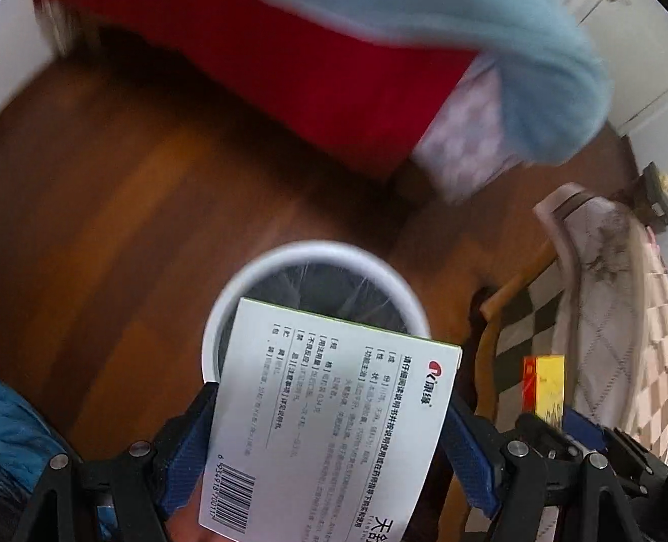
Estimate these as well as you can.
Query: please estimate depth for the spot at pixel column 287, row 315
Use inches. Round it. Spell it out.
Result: Four inches.
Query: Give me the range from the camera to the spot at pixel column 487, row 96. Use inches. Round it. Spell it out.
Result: Fourteen inches.
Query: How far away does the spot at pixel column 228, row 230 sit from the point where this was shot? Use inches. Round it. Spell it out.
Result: Twenty-four inches.
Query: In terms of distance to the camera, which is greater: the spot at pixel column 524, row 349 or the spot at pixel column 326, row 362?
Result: The spot at pixel column 524, row 349.
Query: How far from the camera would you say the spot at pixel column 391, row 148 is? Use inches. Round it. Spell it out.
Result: Twenty inches.
